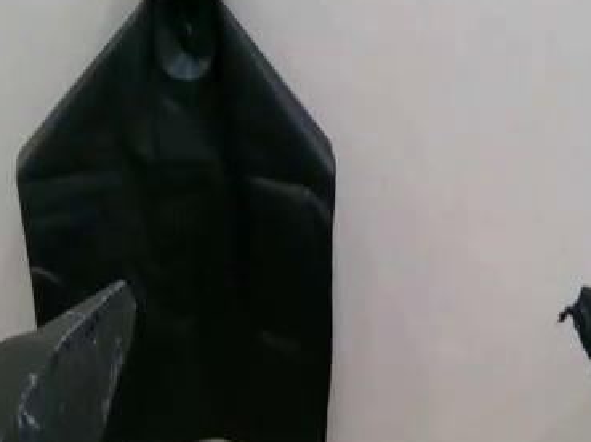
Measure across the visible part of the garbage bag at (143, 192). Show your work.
Actual span ~ 27.2 cm
Endpoints: (19, 190), (333, 197)
Span in the image = sqrt((333 - 19)**2 + (197 - 190)**2) = 314 px
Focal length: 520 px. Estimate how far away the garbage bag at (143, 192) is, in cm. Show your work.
Depth = focal length * actual span / span in the image = 520 * 27.2 / 314 = 45.0 cm
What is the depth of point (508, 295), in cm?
54.1
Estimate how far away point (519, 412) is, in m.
0.58
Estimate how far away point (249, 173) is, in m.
0.47
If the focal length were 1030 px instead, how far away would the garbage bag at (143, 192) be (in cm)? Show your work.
Depth = focal length * actual span / span in the image = 1030 * 27.2 / 314 = 89.2 cm
